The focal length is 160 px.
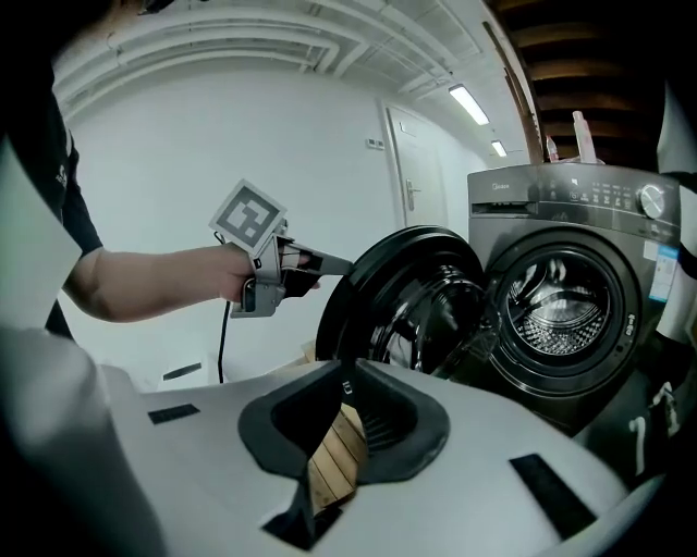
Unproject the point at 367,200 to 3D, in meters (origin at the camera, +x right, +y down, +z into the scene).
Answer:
(0.164, -0.696, 1.344)

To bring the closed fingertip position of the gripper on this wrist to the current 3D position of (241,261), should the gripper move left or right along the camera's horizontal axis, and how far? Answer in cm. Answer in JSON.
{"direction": "left", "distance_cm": 12.2}

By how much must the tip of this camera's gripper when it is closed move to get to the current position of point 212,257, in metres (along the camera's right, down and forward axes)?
(-0.160, -0.082, 0.061)

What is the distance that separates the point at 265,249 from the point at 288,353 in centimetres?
125.2

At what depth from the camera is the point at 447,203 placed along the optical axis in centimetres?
201.8

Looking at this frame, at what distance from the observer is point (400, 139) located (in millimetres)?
1380

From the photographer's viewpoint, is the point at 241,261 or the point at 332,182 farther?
the point at 332,182

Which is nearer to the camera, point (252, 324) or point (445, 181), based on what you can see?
point (252, 324)

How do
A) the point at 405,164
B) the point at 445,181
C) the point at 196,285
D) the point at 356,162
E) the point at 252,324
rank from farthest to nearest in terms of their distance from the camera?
the point at 445,181, the point at 405,164, the point at 356,162, the point at 252,324, the point at 196,285

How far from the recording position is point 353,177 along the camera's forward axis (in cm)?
122.9

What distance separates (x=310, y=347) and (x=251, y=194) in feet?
4.022

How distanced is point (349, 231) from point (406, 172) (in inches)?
38.59

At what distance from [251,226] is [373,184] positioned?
1.462 meters

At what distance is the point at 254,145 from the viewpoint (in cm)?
79.9

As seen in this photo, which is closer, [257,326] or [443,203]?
[257,326]

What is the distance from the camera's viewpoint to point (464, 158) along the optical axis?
2180 mm

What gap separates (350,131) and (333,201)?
68.3 centimetres

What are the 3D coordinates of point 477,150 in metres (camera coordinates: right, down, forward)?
(2.882, -2.912, 2.526)

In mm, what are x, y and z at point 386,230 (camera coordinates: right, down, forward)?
(358, -484, 1519)

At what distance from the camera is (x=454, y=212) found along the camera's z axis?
216.8 cm

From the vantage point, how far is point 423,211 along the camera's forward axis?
1.752 m

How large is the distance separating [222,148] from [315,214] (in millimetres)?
772

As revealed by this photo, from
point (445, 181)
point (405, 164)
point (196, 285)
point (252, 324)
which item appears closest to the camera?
point (196, 285)

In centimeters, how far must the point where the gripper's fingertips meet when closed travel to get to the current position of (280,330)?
118.2

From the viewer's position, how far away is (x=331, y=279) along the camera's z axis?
50.94 inches

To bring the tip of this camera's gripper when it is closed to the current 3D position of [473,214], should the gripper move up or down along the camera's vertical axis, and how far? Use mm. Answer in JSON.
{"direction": "up", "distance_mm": 248}

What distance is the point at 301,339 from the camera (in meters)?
1.237
